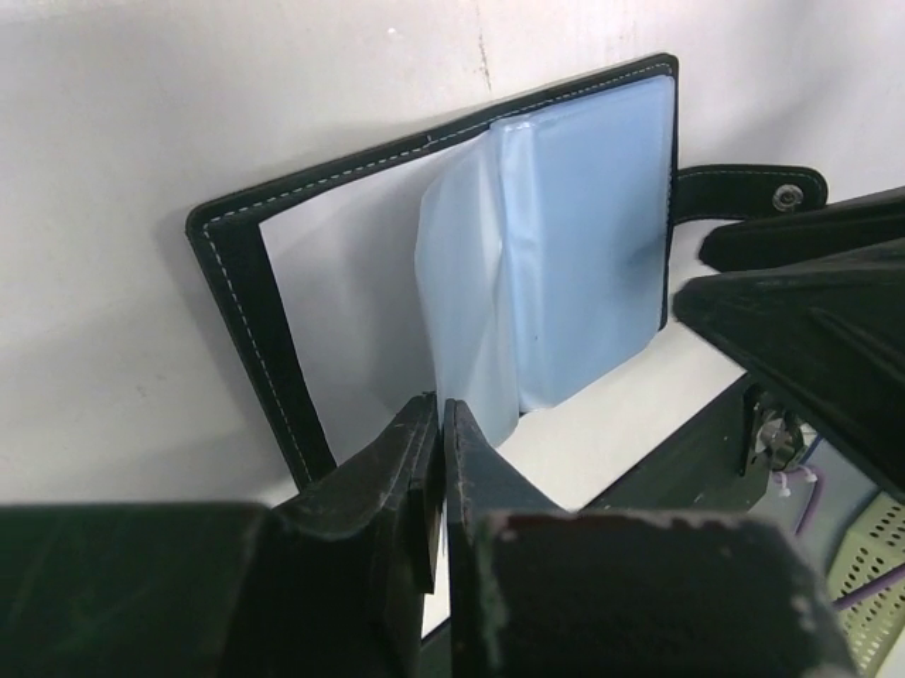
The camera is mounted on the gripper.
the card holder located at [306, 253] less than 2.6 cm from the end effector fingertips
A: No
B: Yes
A
